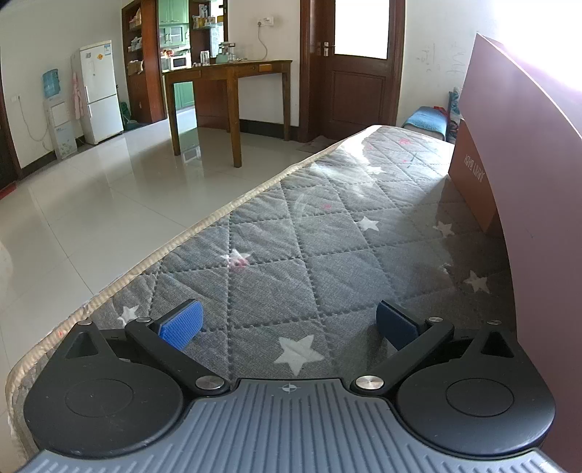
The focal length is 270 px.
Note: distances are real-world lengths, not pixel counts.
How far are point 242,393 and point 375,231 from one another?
22.6cm

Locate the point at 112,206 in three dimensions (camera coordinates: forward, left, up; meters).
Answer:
(1.705, 1.329, 0.250)

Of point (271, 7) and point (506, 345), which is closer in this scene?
point (506, 345)

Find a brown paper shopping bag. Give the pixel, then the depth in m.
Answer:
(476,182), 0.282 m

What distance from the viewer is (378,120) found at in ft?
7.241

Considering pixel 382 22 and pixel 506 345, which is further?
pixel 382 22

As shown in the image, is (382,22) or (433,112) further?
(382,22)

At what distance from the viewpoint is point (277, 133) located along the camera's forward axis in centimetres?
259.5

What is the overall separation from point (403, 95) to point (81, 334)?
2256 millimetres

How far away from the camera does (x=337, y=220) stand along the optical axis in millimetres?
274

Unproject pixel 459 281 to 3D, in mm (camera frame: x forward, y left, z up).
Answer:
(202, -147, -37)

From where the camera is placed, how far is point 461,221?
279 mm

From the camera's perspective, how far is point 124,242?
138.3 centimetres

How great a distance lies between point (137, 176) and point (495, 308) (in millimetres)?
2503

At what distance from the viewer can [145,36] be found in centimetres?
279.9

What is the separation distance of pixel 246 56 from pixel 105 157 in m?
1.976

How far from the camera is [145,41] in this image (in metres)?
2.844

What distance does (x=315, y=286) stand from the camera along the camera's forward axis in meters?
0.204
